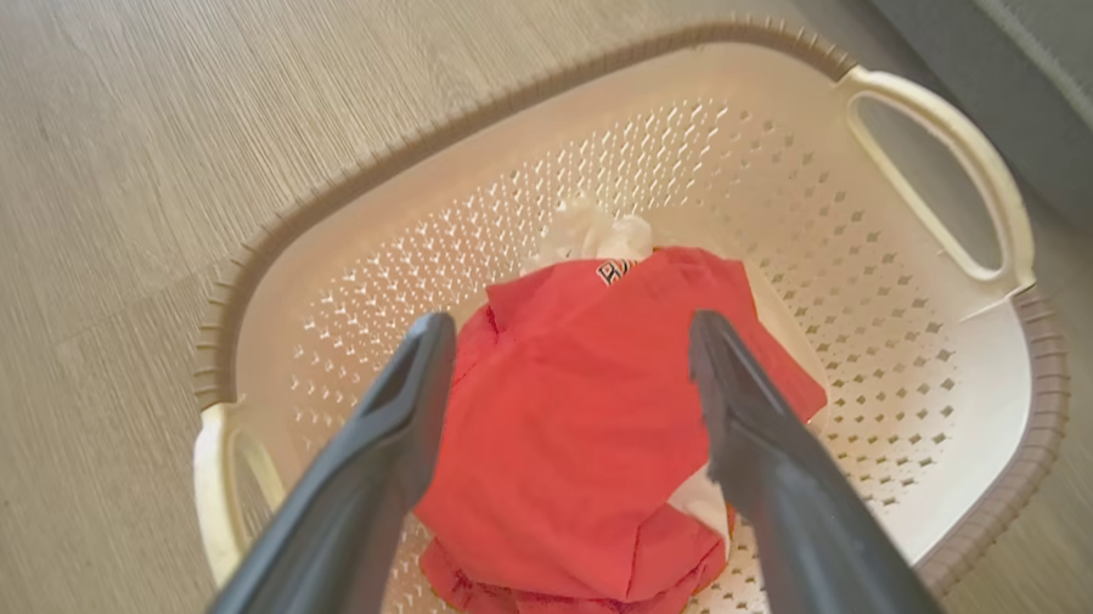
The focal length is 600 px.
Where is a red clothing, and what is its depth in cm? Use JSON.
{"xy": [569, 559], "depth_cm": 25.6}
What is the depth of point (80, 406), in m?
0.337
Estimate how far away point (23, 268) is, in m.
0.359
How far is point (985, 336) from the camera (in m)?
0.244
